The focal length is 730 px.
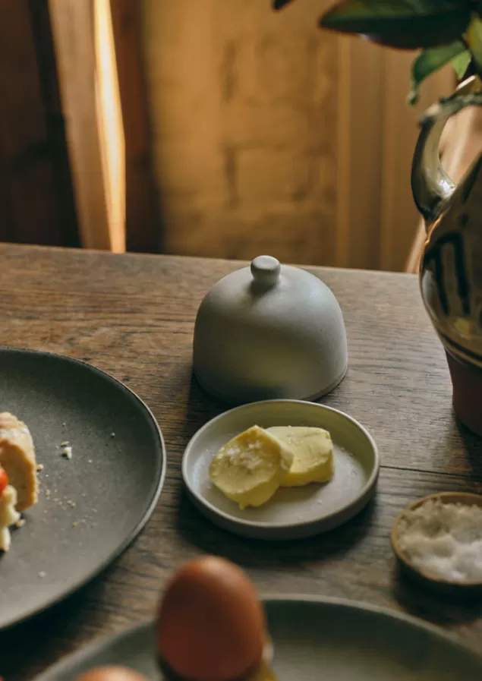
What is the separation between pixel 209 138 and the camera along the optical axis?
1.71 metres

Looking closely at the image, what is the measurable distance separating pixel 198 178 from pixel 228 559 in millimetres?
1376

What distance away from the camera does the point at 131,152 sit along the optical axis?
1726 mm

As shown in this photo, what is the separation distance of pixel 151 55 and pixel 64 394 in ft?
3.91

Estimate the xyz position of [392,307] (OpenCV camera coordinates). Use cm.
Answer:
(17, -4, 83)

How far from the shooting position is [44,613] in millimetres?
445

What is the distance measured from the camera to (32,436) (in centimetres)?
64

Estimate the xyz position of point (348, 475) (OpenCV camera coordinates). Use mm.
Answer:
(84, 107, 574)

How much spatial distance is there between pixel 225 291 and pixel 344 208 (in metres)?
1.10

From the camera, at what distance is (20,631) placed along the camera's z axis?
456mm

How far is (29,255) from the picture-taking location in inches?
39.4

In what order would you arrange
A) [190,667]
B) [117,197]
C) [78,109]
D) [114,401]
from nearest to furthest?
[190,667], [114,401], [78,109], [117,197]

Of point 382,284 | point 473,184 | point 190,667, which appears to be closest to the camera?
point 190,667

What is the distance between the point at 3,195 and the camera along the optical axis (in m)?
1.68

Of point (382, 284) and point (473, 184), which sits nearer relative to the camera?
point (473, 184)

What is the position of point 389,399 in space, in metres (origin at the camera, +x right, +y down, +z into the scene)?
(0.14, 0.06, 0.68)

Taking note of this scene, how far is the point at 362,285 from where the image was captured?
2.92 ft

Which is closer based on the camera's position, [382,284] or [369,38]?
[369,38]

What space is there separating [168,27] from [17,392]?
1.18m

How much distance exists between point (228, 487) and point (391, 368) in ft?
0.83

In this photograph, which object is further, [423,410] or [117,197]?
[117,197]

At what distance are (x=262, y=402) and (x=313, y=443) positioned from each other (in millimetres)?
75

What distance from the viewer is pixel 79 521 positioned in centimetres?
54
